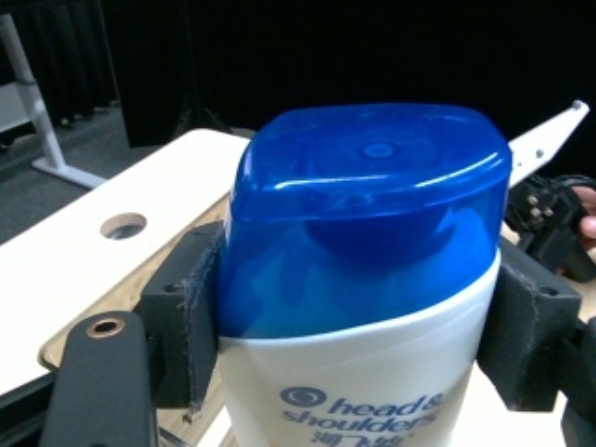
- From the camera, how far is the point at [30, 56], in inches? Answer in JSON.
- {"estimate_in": 74.3}
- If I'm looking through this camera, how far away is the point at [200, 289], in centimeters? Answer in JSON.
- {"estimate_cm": 7.4}
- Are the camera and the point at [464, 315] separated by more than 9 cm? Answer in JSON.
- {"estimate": false}
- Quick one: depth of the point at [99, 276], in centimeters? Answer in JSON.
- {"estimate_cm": 38.5}
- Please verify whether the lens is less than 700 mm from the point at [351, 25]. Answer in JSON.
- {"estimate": false}
